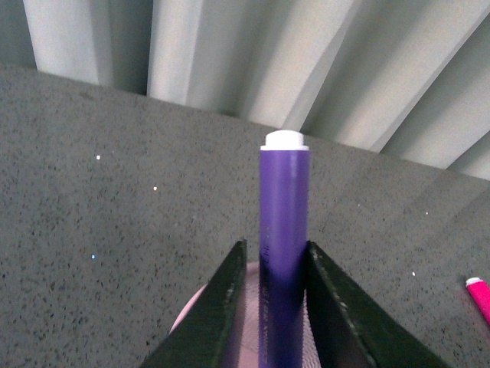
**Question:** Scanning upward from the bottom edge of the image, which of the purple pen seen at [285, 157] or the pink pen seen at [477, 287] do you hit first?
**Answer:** the pink pen

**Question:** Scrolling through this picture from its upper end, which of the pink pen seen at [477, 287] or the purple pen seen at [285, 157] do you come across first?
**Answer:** the purple pen

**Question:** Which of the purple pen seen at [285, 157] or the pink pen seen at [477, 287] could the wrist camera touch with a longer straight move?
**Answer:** the pink pen

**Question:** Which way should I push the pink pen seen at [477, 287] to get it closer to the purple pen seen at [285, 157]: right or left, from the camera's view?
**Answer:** left

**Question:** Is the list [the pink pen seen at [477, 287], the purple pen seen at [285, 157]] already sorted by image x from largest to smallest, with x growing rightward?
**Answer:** yes

